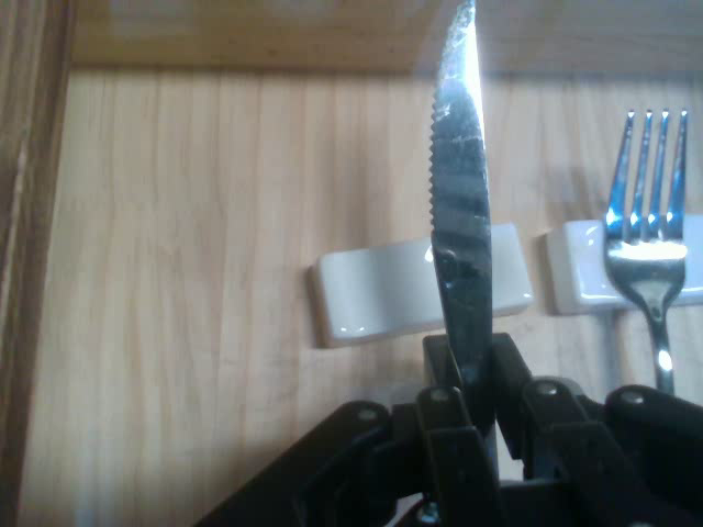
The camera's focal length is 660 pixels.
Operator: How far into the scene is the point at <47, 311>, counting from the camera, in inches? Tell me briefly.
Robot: Measured from the camera, the point at <47, 311> is 9.6 inches away.
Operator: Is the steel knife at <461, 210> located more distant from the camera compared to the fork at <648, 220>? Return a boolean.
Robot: false
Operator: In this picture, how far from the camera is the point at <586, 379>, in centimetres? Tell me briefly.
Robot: The estimated depth of the point at <586, 379> from the camera is 24.7 centimetres.
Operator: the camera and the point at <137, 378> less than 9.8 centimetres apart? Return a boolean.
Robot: false
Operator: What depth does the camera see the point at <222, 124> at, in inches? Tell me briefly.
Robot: Along the camera's viewing axis, the point at <222, 124> is 10.5 inches out.
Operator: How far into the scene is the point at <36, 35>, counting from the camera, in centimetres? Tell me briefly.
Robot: The point at <36, 35> appears at a camera distance of 15.2 centimetres.
